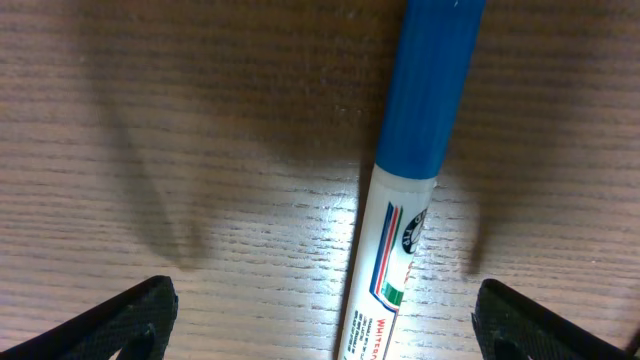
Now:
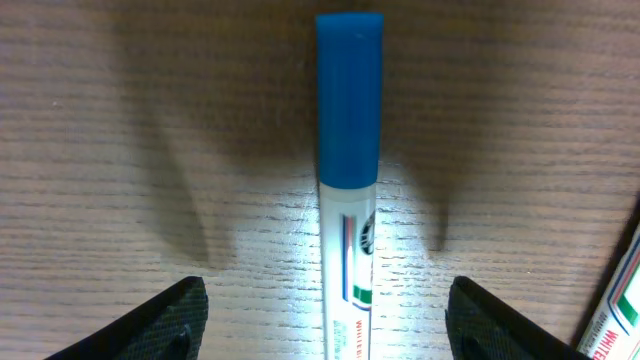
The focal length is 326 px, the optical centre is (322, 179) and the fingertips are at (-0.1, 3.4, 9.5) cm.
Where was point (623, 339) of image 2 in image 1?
out of view
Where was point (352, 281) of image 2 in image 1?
[384, 277]
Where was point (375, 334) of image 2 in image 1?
[397, 335]
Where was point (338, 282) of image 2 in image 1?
[369, 276]
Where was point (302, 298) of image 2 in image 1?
[322, 293]
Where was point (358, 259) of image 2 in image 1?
[396, 256]
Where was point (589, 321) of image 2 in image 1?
out of view
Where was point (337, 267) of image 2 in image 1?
[371, 260]
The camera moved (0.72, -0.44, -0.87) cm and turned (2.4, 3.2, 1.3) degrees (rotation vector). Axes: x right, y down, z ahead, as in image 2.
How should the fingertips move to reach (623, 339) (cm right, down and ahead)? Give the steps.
Same point in image 1: out of view, so can't triangulate
Estimated depth ≈ 10.8 cm
Right of the camera = (x - centre x) × depth / focal length = (623 - 322) × 10.8 / 326 = 10.0 cm
Down from the camera = (y - centre y) × depth / focal length = (339 - 179) × 10.8 / 326 = 5.3 cm
Offset = (right, down, depth) - fingertips = (10.0, 5.3, 10.8) - (-0.1, 3.4, 9.5) = (10.1, 1.9, 1.3) cm
Between the fingers? no
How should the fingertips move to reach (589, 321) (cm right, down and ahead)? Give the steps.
Same point in image 1: out of view, so can't triangulate
Estimated depth ≈ 12.0 cm
Right of the camera ≈ 10.0 cm
Down from the camera ≈ 5.3 cm
Offset = (right, down, depth) - fingertips = (10.0, 5.3, 12.0) - (-0.1, 3.4, 9.5) = (10.1, 1.9, 2.5) cm
Between the fingers? no
